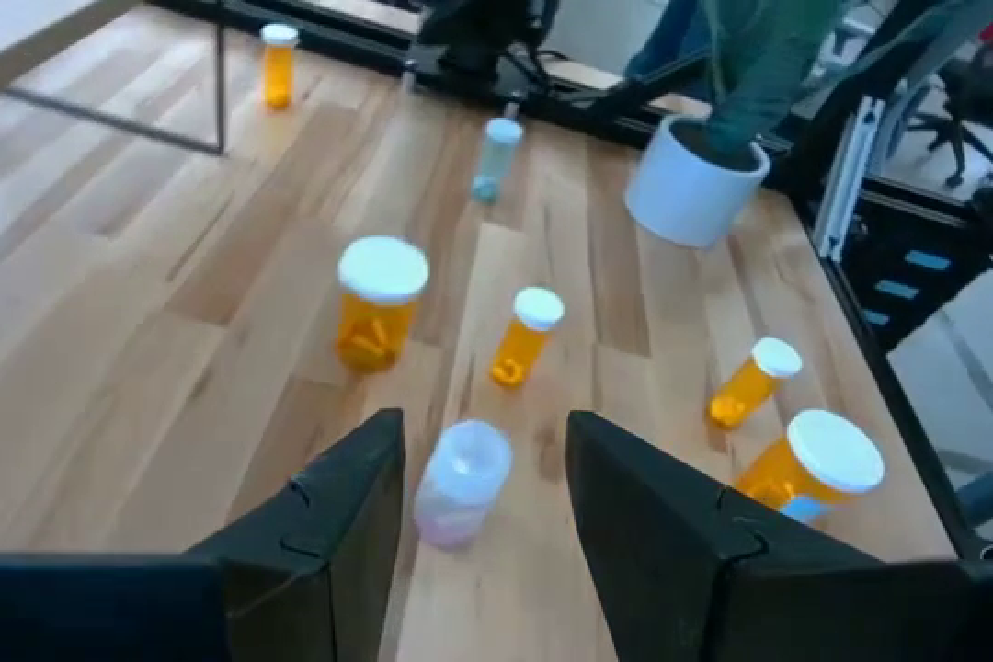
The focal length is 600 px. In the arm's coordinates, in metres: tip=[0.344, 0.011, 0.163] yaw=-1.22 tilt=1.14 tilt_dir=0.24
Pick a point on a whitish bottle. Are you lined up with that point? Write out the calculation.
Whitish bottle: at (462, 482)
Spot straight below the gripper: below the picture
Gap right in the picture ~ 0.027 m
Gap up in the picture ~ 0.067 m
Picture right, in the arm's axes = (cos(yaw), sin(yaw)) = (cos(-1.22), sin(-1.22)) = (0.344, -0.939)
Picture up, in the arm's axes = (-sin(yaw), cos(yaw)) = (0.939, 0.344)
Move = gap right * picture right + gap up * picture up = 0.027 * (0.344, -0.939) + 0.067 * (0.939, 0.344) = (0.072, -0.002) m
Goal = tip + move = (0.344, 0.011) + (0.072, -0.002) = (0.416, 0.009) m
Length of the move = sqrt(0.072**2 + (-0.002)**2) = 0.072 m
Lined up (within 0.02 m)? 0.072 >= 0.02, so no
